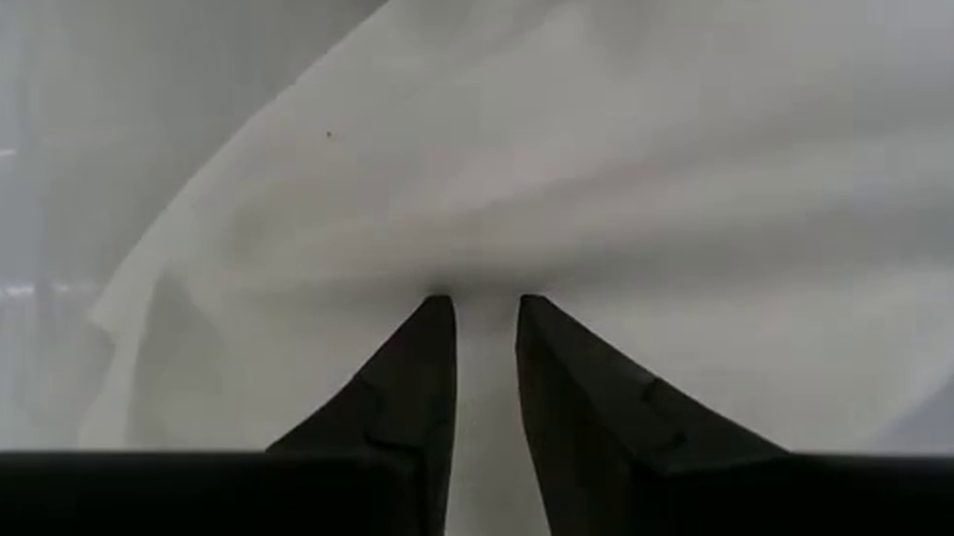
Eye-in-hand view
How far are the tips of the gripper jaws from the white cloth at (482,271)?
Around 26 millimeters to the white cloth at (482,271).
